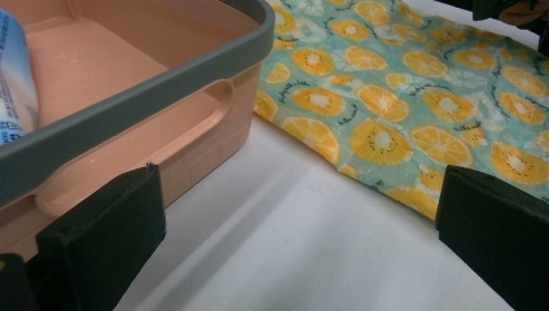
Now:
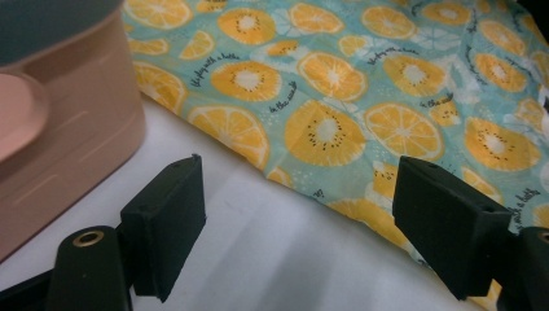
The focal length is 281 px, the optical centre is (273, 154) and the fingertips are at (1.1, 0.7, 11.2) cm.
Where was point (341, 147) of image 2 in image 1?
[395, 152]
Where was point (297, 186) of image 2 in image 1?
[362, 177]
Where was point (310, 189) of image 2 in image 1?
[372, 180]
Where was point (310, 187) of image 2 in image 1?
[372, 178]
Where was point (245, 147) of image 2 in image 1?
[324, 147]
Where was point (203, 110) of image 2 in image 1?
[293, 119]
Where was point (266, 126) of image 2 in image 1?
[336, 134]
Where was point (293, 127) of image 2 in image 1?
[357, 136]
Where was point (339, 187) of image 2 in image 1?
[395, 179]
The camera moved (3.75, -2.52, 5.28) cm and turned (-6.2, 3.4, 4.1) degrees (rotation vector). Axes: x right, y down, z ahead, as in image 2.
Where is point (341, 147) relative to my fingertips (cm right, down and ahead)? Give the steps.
Same point in image 1: (395, 152)
Lens distortion: small
Corrected for the turn = (395, 152) rotated by (6.2, -3.4, -4.1) degrees = (375, 114)
Parallax in x = 375 − 341 = 34 px
Pixels from centre = 375 − 273 = 102 px
Depth = (focal length × move right − pixels from centre × move ahead) ÷ parallax = (281 × 3.75 − 102 × 5.28) ÷ 34 = (1053.75 − 538.56) ÷ 34 = 515.19 ÷ 34 = 15.2 cm
Right of the camera = (x − centre x) × depth ÷ focal length = (341 − 273) × 15.2 ÷ 281 = 3.7 cm
Down from the camera = (y − centre y) × depth ÷ focal length = (147 − 154) × 15.2 ÷ 281 = -0.4 cm
From the fingertips = (right, down, depth) − fingertips = (3.7, -0.4, 15.2) − (1.1, 0.7, 11.2) = (2.6, -1.1, 4.0) cm
Between the fingers? no
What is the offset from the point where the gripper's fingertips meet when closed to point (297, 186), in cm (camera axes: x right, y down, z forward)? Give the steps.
Same point in image 1: (362, 177)
Lens distortion: small
Corrected for the turn = (362, 177) rotated by (6.2, -3.4, -4.1) degrees = (344, 141)
Parallax in x = 344 − 297 = 47 px
Pixels from centre = 344 − 273 = 71 px
Depth = (focal length × move right − pixels from centre × move ahead) ÷ parallax = (281 × 3.75 − 71 × 5.28) ÷ 47 = (1053.75 − 374.88) ÷ 47 = 678.87 ÷ 47 = 14.4 cm
Right of the camera = (x − centre x) × depth ÷ focal length = (297 − 273) × 14.4 ÷ 281 = 1.2 cm
Down from the camera = (y − centre y) × depth ÷ focal length = (186 − 154) × 14.4 ÷ 281 = 1.6 cm
From the fingertips = (right, down, depth) − fingertips = (1.2, 1.6, 14.4) − (1.1, 0.7, 11.2) = (0.1, 0.9, 3.2) cm
Between the fingers? no
